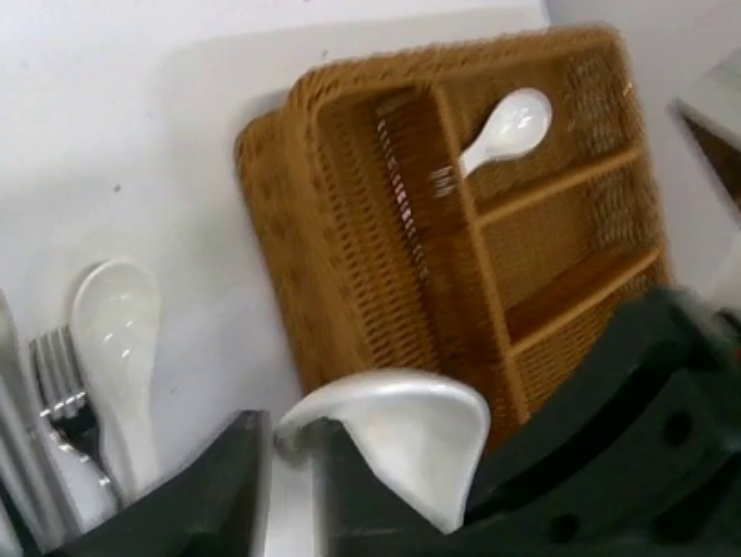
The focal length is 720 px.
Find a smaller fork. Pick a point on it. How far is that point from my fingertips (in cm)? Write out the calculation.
Where the fingertips would meet: pixel (284, 430), depth: about 14.9 cm
Smaller fork: pixel (68, 411), depth: about 31.1 cm
Ahead = object depth - fingertip depth = 31.1 - 14.9 = 16.2 cm
Right of the fingertips: about -10.1 cm
Down from the fingertips: about 1.0 cm
Total distance = sqrt(ahead^2 + right^2 + down^2) = sqrt(16.2^2 + (-10.1)^2 + 1.0^2) = 19.1 cm
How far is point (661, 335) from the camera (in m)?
0.164
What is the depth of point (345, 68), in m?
0.352
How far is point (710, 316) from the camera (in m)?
0.169
